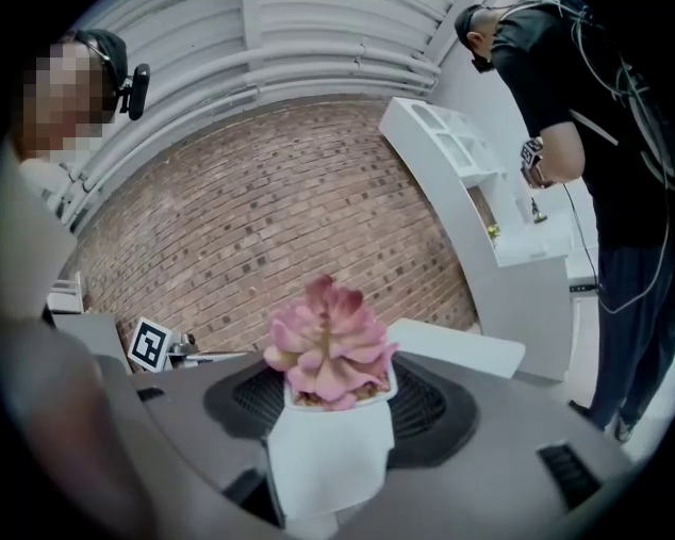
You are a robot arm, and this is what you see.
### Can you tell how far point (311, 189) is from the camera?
About 82.1 centimeters.

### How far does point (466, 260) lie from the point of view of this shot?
About 81.3 centimeters.

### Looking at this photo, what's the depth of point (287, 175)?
About 80.8 centimeters.

